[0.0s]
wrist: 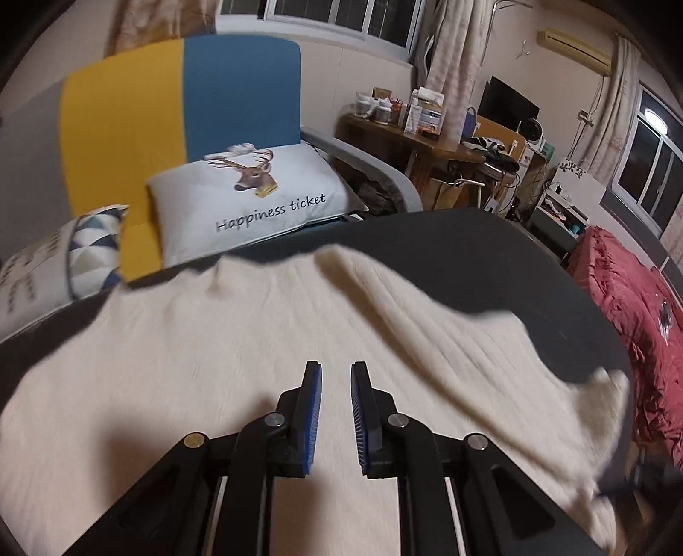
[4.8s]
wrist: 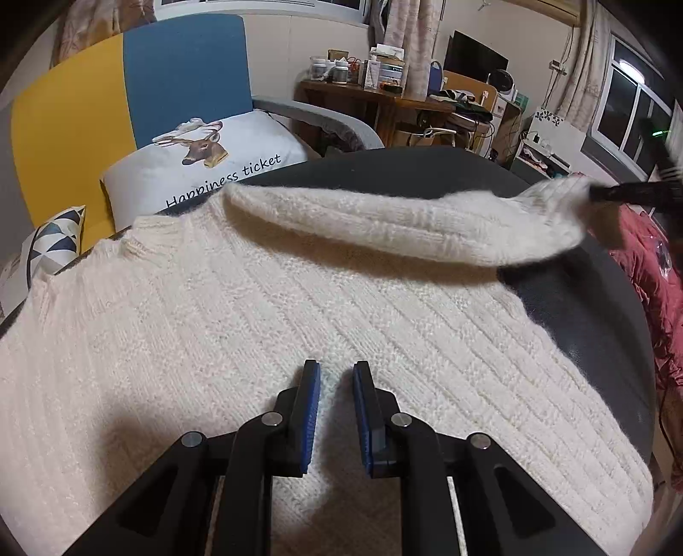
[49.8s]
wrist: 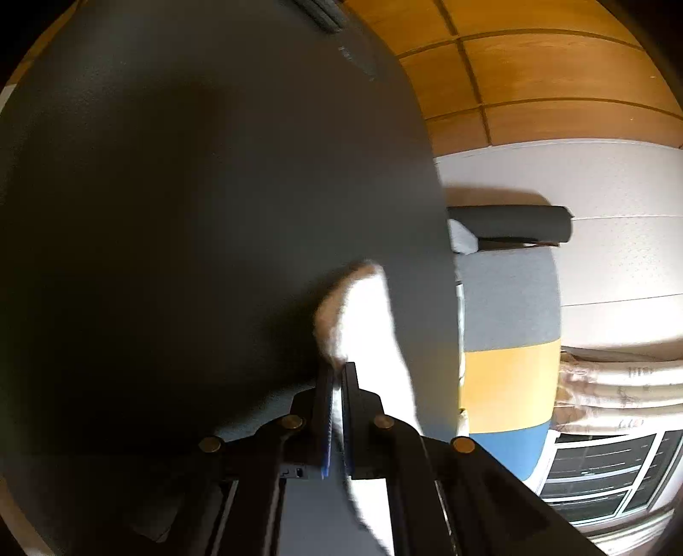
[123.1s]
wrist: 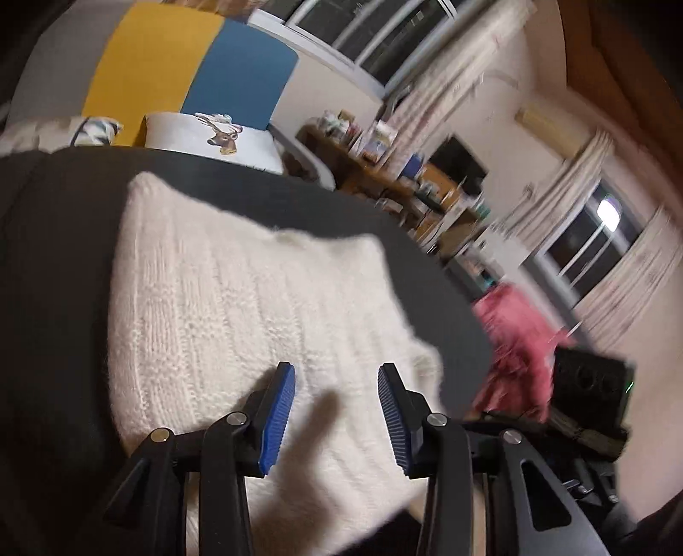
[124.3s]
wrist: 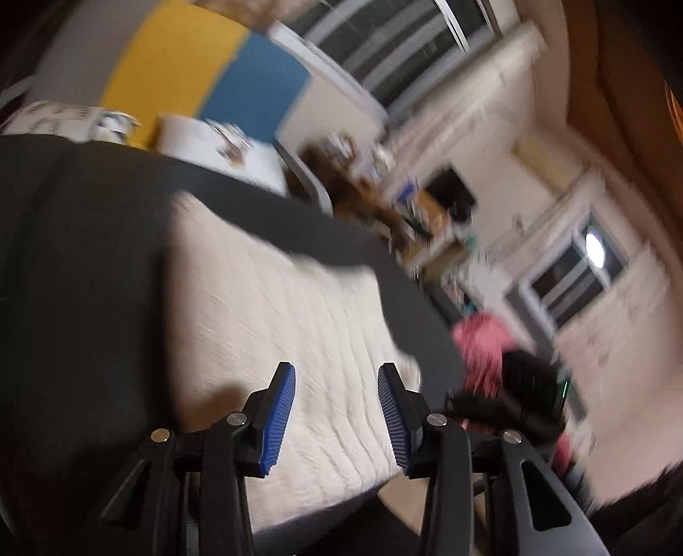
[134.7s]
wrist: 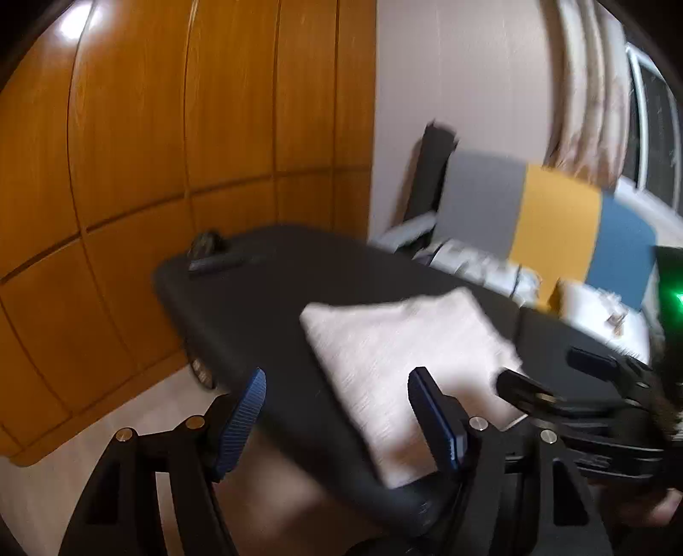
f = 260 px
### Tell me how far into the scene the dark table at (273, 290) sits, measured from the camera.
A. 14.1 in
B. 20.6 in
B. 20.6 in

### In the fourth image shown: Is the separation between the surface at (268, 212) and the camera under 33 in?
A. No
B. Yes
B. Yes

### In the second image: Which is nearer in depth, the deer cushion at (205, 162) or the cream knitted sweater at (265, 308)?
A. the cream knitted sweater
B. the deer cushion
A. the cream knitted sweater

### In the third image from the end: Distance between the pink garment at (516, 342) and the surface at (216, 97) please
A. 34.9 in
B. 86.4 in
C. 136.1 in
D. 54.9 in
D. 54.9 in

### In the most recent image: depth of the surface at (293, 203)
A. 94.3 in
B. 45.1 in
B. 45.1 in

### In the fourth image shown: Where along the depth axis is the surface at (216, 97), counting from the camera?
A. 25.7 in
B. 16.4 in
A. 25.7 in

